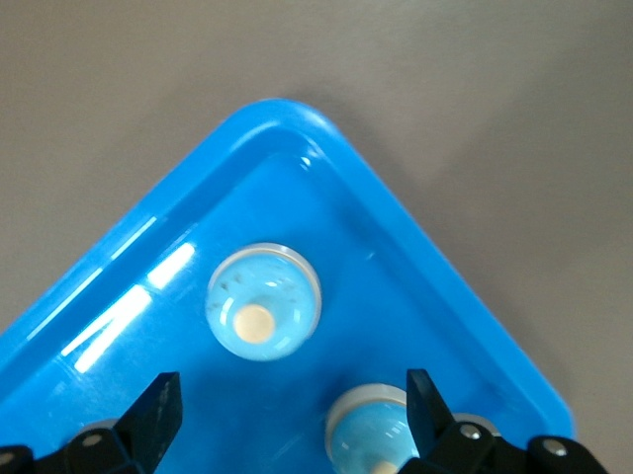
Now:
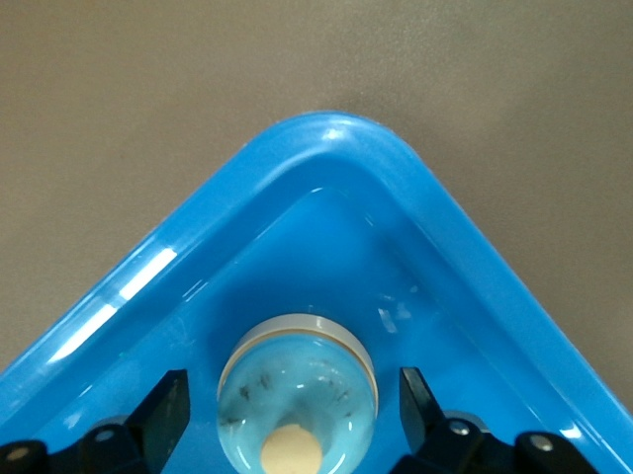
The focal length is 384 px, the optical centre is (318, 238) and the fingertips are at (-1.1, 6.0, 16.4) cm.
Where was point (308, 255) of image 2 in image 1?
[271, 201]
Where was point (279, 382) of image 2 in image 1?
[248, 280]
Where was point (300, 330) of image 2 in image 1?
[265, 251]
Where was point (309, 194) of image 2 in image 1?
[269, 157]
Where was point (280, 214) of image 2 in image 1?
[250, 172]
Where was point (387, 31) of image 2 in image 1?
[325, 41]
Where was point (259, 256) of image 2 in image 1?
[234, 203]
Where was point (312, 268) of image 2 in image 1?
[274, 210]
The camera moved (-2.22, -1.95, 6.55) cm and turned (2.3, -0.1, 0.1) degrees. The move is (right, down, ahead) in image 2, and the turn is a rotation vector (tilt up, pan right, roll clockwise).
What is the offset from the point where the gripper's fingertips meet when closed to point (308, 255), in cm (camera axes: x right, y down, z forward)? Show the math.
Match in image 1: (271, 201)
Lens distortion: small
With the camera's turn undone = (271, 201) rotated by (-2.3, 0.1, -0.1) degrees = (272, 217)
Parallax in y = 217 − 255 = -38 px
Pixels from centre = 217 − 238 = -21 px
Depth = (focal length × move down − pixels from centre × move ahead) / parallax = (384 × (-1.95) − (-21) × 6.55) / (-38) = (-748.8 − (-137.55)) / (-38) = -611.25 / (-38) = 16.1 cm
Right of the camera = (x − centre x) × depth / focal length = (308 − 318) × 16.1 / 384 = -0.4 cm
Down from the camera = (y − centre y) × depth / focal length = (255 − 238) × 16.1 / 384 = 0.7 cm
From the fingertips = (right, down, depth) − fingertips = (-0.4, 0.7, 16.1) − (-1.1, 6.0, 16.4) = (0.7, -5.3, -0.3) cm
Between the fingers? no
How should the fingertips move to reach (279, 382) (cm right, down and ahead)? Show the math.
Match in image 1: (248, 280)
Lens distortion: small
With the camera's turn undone = (248, 280) rotated by (-2.3, 0.1, -0.1) degrees = (248, 296)
Parallax in y = 296 − 382 = -86 px
Pixels from centre = 296 − 238 = 58 px
Depth = (focal length × move down − pixels from centre × move ahead) / parallax = (384 × (-1.95) − 58 × 6.55) / (-86) = (-748.8 − 379.9) / (-86) = -1128.7 / (-86) = 13.1 cm
Right of the camera = (x − centre x) × depth / focal length = (279 − 318) × 13.1 / 384 = -1.3 cm
Down from the camera = (y − centre y) × depth / focal length = (382 − 238) × 13.1 / 384 = 4.9 cm
From the fingertips = (right, down, depth) − fingertips = (-1.3, 4.9, 13.1) − (-1.1, 6.0, 16.4) = (-0.2, -1.1, -3.3) cm
Between the fingers? maybe
